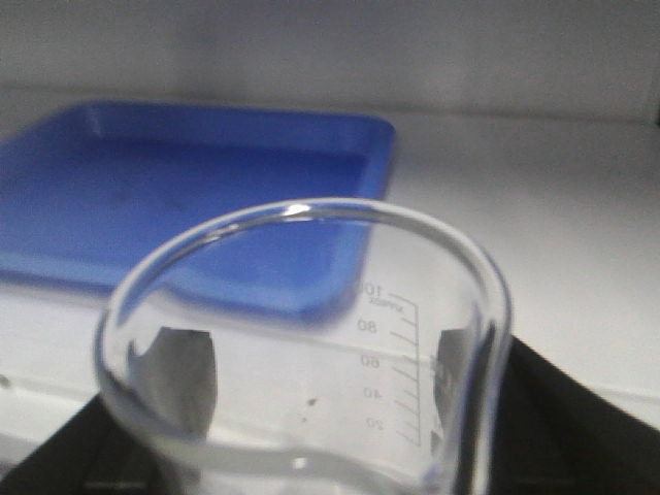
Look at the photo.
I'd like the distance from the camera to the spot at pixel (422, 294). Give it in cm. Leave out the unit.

12.0

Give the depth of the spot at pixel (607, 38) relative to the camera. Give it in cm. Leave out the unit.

48.9

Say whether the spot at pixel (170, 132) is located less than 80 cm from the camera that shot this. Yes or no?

yes

